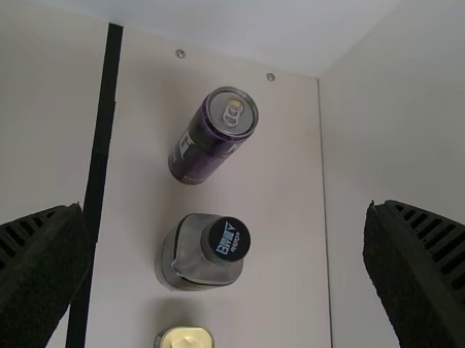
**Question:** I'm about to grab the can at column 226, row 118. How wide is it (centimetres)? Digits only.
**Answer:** 5

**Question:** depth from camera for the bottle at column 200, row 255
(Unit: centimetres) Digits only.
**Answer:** 35

